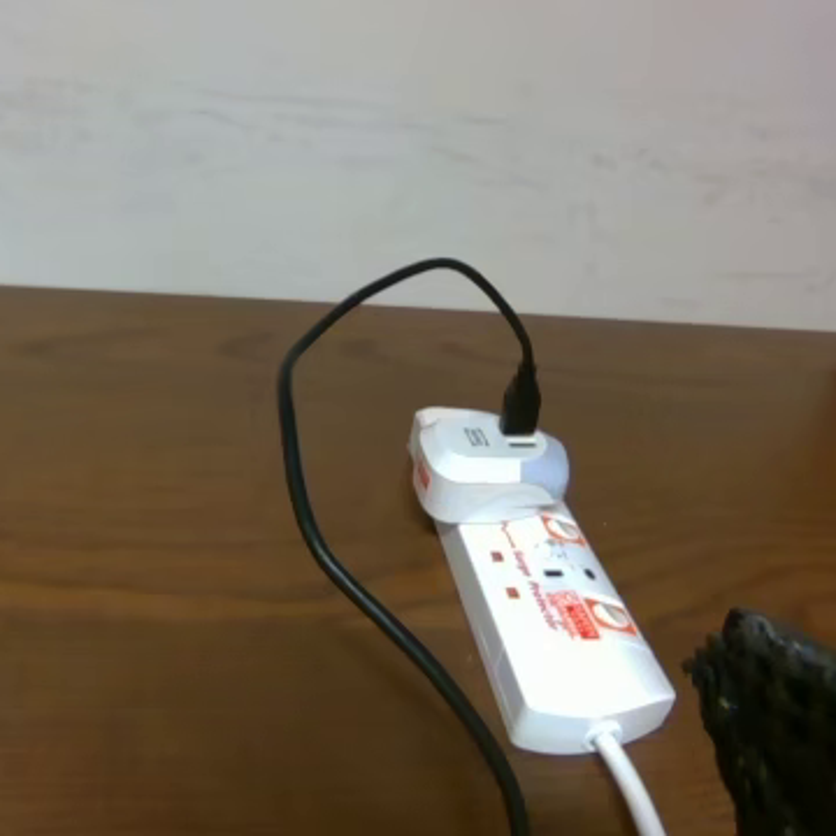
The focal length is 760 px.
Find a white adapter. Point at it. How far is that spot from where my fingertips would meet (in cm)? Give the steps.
Where the fingertips would meet: pixel (312, 691), depth ≈ 9.5 cm
White adapter: pixel (581, 686), depth ≈ 27.4 cm
Ahead = object depth - fingertip depth = 27.4 - 9.5 = 17.9 cm
Right of the fingertips ≈ 9.8 cm
Down from the fingertips ≈ 6.4 cm
Distance = sqrt(ahead^2 + right^2 + down^2) = sqrt(17.9^2 + 9.8^2 + 6.4^2) = 21.4 cm
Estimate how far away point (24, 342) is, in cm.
51.7
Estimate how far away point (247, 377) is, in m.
0.503
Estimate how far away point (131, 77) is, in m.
0.527
